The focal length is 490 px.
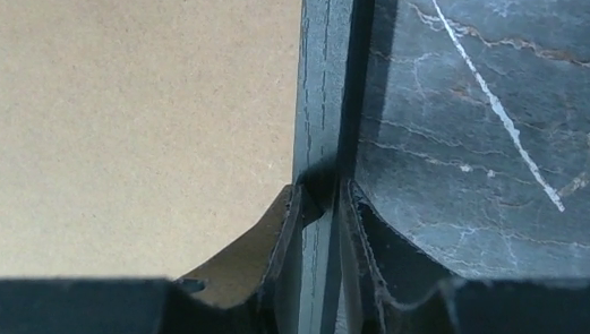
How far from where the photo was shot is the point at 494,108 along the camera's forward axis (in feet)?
0.41

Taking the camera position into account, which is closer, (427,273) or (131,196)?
(427,273)

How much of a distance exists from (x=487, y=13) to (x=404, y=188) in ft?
0.19

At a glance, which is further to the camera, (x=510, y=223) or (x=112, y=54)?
(x=112, y=54)

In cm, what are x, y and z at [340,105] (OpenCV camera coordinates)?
(1.3, -1.8, 13.9)

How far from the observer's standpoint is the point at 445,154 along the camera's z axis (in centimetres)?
13.9

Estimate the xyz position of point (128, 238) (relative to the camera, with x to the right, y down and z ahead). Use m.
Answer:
(-0.071, 0.030, 0.219)

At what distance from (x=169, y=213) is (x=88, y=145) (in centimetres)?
4.4

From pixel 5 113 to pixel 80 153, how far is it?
0.05m

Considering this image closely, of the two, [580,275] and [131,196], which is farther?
[131,196]

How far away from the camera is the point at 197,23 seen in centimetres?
15.1

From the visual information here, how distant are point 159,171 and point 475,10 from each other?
0.13m

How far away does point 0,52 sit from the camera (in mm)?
211

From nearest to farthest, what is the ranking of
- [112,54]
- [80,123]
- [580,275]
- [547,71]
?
[547,71] → [580,275] → [112,54] → [80,123]

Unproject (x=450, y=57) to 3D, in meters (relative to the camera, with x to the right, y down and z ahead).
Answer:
(0.041, -0.029, 0.125)

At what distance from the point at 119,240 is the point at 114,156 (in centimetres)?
4.5

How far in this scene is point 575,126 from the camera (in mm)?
118

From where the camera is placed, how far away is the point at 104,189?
21.2cm

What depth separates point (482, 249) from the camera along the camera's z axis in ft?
0.48

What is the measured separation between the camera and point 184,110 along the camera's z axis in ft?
0.56

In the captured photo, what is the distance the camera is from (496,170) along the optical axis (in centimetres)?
13.3

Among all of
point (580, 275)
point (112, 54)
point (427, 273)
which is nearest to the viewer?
point (427, 273)
